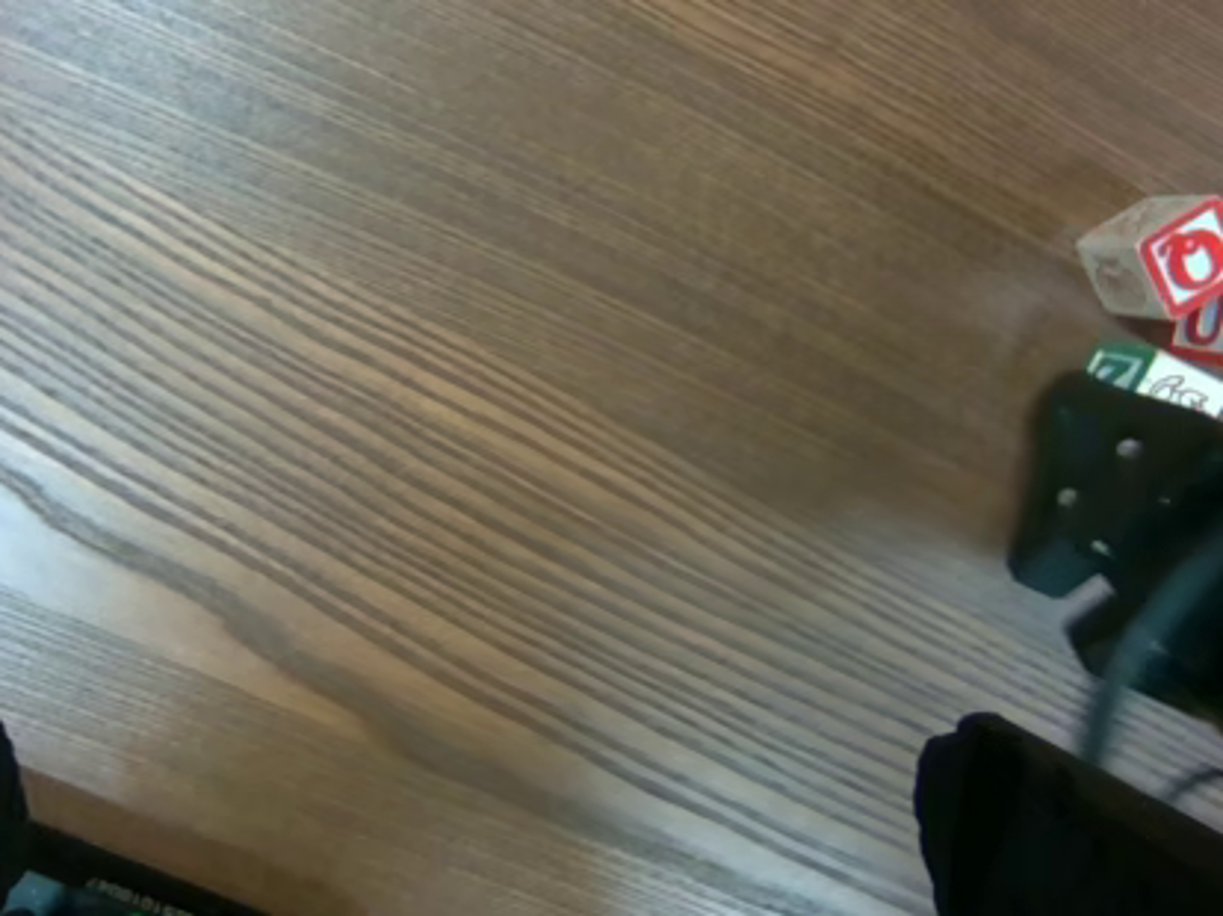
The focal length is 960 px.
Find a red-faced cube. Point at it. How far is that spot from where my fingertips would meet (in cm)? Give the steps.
Where the fingertips would meet: at (478, 766), depth ≈ 9.5 cm
Red-faced cube: at (1165, 258), depth ≈ 30.1 cm
Ahead = object depth - fingertip depth = 30.1 - 9.5 = 20.6 cm
Right of the fingertips ≈ 21.5 cm
Down from the fingertips ≈ -8.7 cm
Straight-line distance = √(ahead² + right² + down²) = √(20.6² + 21.5² + (-8.7)²) = 31.0 cm
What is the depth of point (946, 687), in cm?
36.1
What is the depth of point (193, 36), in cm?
30.3
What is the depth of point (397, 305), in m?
0.323
